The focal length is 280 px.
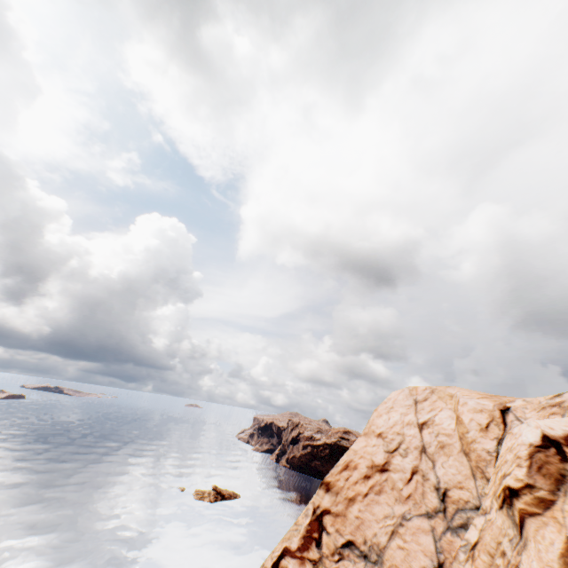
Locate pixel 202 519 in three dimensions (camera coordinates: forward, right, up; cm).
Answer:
(5128, -1466, -4255)

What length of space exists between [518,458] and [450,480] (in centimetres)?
1820

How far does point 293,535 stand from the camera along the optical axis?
3925cm

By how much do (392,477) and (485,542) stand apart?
910 inches

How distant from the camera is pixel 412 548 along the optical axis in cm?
3186

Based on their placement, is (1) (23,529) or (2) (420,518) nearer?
(2) (420,518)

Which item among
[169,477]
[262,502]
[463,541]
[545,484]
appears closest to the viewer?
[545,484]

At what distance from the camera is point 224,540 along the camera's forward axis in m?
45.3

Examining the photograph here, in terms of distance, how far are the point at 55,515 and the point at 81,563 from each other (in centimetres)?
1523

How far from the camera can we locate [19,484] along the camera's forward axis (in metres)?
53.8

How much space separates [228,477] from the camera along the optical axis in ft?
257

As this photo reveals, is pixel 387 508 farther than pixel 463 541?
Yes

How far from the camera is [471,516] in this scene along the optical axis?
97.2 feet

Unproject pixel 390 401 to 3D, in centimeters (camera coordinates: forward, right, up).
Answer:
(5003, 1868, -2072)

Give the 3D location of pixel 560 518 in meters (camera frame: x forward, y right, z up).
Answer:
(15.90, 15.48, -13.14)

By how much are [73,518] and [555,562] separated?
6040cm

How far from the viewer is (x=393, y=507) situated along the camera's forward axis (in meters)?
37.1

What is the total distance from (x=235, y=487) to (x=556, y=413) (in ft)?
229

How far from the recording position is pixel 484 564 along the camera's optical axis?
1859 cm

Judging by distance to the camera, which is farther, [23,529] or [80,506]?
[80,506]

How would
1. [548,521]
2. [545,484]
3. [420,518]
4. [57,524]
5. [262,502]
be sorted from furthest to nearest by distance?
[262,502], [57,524], [420,518], [545,484], [548,521]

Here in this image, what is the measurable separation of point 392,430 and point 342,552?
681 inches

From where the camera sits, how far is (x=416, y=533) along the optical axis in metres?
32.7
